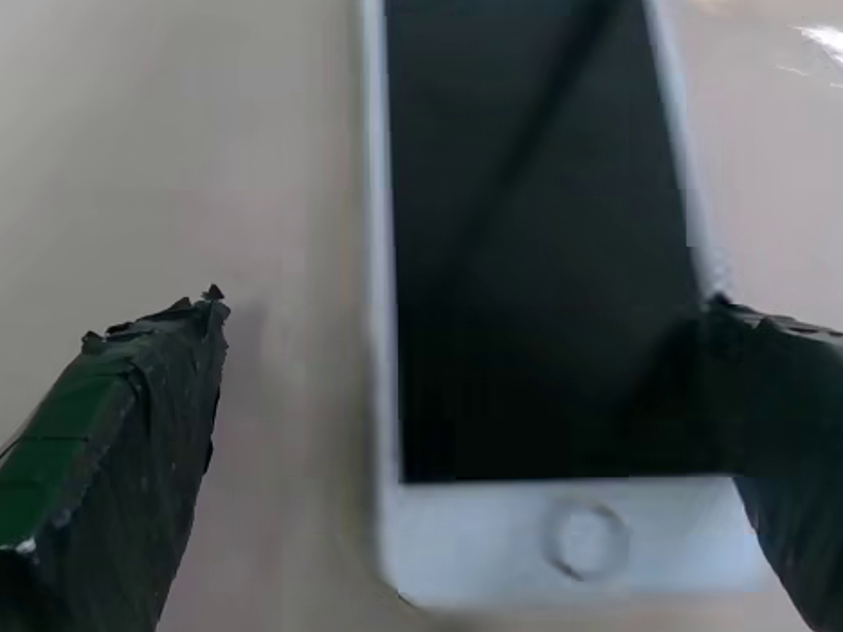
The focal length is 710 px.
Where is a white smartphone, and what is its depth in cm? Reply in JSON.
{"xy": [591, 472], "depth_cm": 9.4}
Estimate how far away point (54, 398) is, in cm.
6.8
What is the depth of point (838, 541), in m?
0.069
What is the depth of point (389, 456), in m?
0.094
